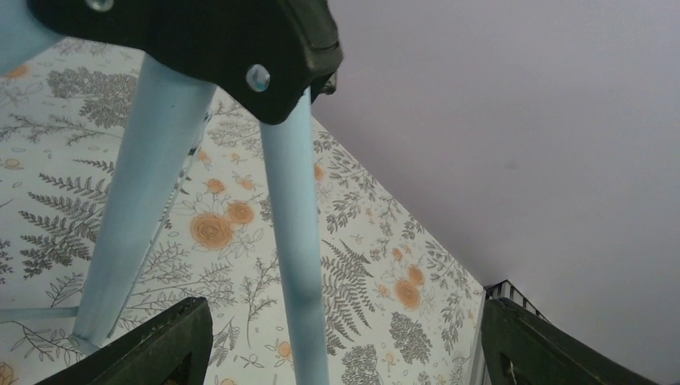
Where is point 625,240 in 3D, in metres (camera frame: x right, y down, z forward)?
(0.415, 0.071, 0.502)

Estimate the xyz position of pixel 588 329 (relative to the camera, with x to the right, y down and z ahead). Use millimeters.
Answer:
(415, 231, 575)

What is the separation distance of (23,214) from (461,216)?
56.0 cm

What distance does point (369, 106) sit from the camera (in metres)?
0.592

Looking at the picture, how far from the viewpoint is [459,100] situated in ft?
1.730

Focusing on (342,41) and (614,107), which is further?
(342,41)

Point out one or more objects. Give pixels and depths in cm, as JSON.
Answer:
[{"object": "black tripod hub", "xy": [200, 41], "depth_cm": 8.2}]

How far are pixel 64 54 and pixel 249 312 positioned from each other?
1.097ft

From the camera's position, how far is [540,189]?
0.526 metres

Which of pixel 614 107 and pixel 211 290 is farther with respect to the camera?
pixel 614 107

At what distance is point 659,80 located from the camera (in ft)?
1.380

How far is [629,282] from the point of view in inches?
20.51

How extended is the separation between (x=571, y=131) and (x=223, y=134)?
0.470 m

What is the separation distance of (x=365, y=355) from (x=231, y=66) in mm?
332

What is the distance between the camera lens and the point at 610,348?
22.50 inches

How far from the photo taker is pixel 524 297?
602 millimetres

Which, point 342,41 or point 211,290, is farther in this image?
point 342,41

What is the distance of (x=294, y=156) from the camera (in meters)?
0.092
